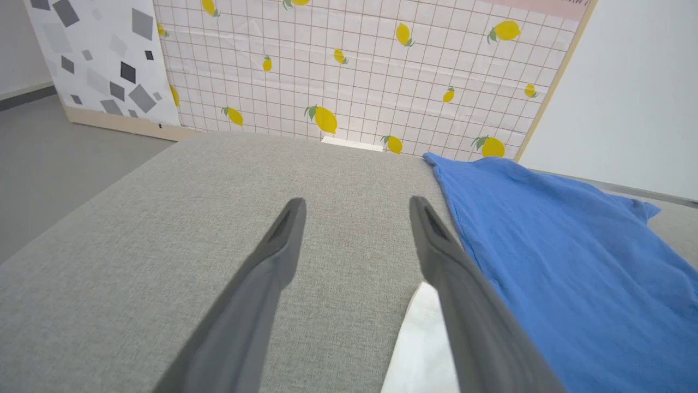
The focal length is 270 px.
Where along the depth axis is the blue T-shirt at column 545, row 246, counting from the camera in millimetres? Around 270 mm.
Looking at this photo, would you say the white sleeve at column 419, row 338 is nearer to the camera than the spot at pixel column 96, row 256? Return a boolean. true
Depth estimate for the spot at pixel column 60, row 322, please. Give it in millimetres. Maybe 171 mm.
